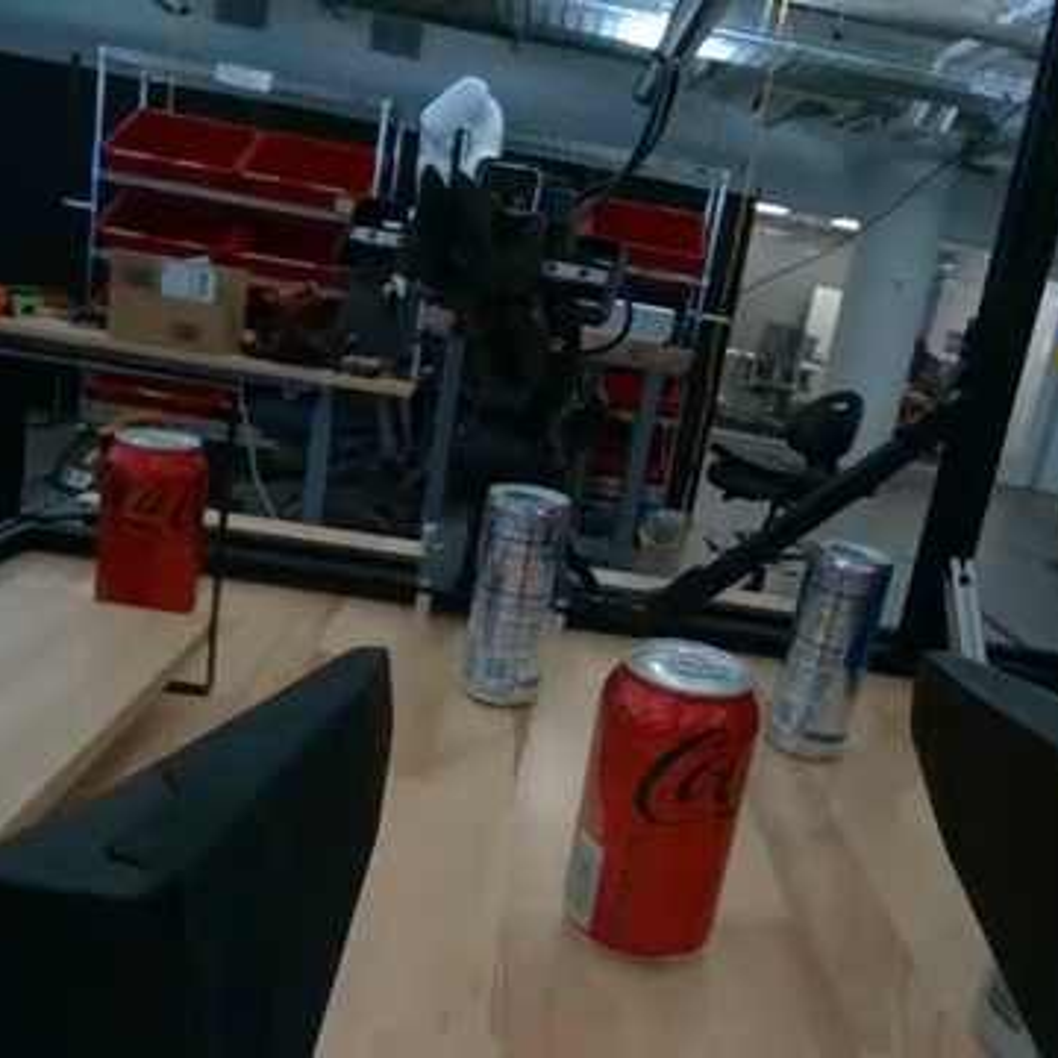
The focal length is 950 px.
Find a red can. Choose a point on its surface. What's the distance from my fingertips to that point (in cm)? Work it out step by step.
Where the fingertips would meet: at (679, 705), depth ≈ 11.0 cm
Red can: at (680, 715), depth ≈ 36.2 cm
Ahead = object depth - fingertip depth = 36.2 - 11.0 = 25.2 cm
Right of the fingertips ≈ 2.4 cm
Down from the fingertips ≈ 4.8 cm
Straight-line distance = sqrt(ahead^2 + right^2 + down^2) = sqrt(25.2^2 + 2.4^2 + 4.8^2) = 25.8 cm
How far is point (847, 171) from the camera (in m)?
4.818
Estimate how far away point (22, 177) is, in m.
3.770
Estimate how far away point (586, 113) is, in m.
4.755
